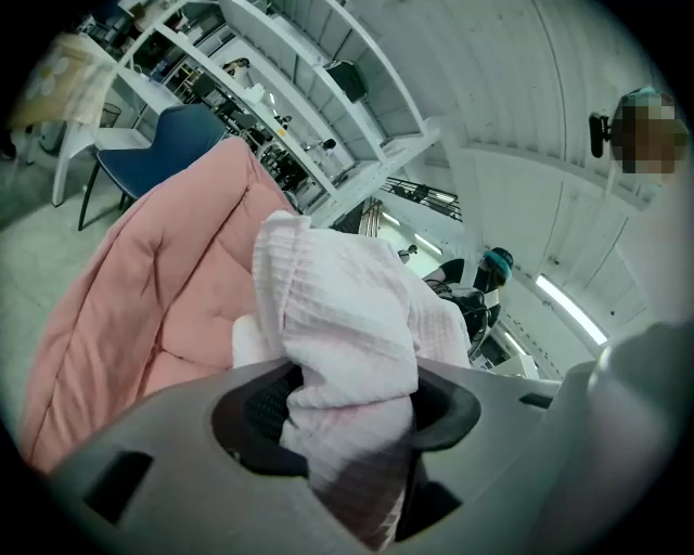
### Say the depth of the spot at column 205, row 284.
~30.2 cm

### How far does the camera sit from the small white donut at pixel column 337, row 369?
no small white donut in view

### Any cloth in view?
yep

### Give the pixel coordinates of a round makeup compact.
can't see any round makeup compact

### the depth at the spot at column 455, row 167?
~169.5 cm

